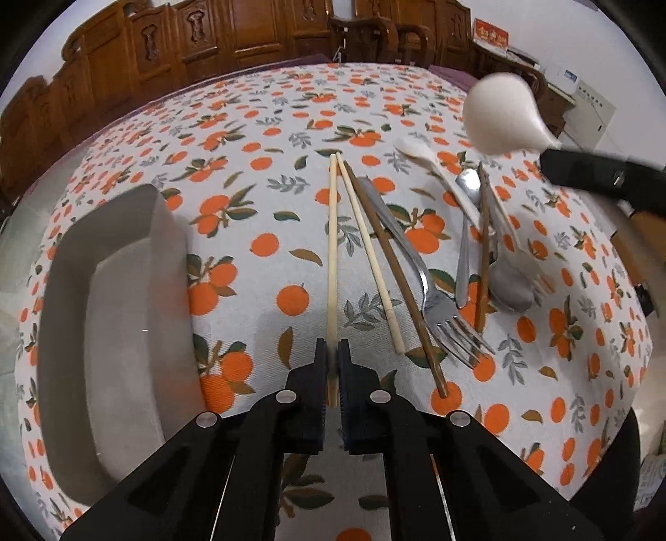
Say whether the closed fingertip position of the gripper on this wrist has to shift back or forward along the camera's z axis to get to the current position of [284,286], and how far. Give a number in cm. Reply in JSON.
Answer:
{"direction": "forward", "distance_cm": 3.5}

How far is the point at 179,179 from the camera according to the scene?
221mm

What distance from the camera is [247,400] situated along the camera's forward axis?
131mm

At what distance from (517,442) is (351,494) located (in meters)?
0.115

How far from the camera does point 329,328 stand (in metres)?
0.149

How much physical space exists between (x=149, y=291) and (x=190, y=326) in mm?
47

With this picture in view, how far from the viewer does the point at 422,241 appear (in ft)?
0.608

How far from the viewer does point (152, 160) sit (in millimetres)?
245

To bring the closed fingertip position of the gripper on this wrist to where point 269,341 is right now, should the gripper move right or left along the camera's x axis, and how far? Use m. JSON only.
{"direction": "left", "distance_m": 0.038}

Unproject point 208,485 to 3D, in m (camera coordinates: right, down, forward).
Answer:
(-0.032, 0.052, 0.045)

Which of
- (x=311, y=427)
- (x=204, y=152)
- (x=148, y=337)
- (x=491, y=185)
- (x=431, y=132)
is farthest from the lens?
(x=431, y=132)

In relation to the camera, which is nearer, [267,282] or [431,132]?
[267,282]

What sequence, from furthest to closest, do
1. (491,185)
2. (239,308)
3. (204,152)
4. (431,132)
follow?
1. (431,132)
2. (204,152)
3. (491,185)
4. (239,308)

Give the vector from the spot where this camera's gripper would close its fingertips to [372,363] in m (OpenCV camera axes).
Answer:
(0.023, 0.012, 0.013)

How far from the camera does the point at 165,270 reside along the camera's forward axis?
130 mm

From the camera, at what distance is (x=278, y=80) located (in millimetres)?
368

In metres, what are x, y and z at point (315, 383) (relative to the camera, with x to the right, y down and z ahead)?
(-0.006, 0.037, 0.090)

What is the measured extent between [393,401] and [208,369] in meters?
0.114

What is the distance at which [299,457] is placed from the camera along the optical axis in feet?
0.382

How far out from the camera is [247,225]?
18.9cm

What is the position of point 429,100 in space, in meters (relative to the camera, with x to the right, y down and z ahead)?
(0.168, -0.319, 0.338)

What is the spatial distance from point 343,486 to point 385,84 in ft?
1.817

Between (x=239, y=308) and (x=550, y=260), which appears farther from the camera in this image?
(x=550, y=260)

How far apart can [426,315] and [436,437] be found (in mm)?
100

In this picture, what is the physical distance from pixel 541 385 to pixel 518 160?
311 millimetres

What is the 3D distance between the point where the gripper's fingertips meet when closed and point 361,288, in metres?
0.051
